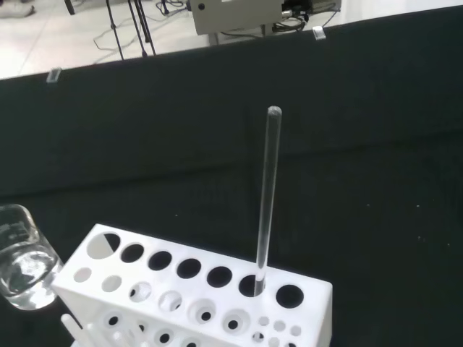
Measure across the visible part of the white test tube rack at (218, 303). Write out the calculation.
Real span ≈ 23.4 cm
Edges: (53, 285), (331, 285)
Span in pixels = 331 − 53 = 278 px
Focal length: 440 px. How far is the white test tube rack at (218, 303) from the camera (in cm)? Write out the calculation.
Depth = focal length × real span / span in pixels = 440 × 23.4 / 278 = 37.0 cm
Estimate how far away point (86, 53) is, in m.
2.483
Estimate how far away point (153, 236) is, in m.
0.520
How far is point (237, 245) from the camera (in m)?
0.494
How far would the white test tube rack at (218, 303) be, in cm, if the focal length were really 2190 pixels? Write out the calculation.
Depth = focal length × real span / span in pixels = 2190 × 23.4 / 278 = 184.3 cm
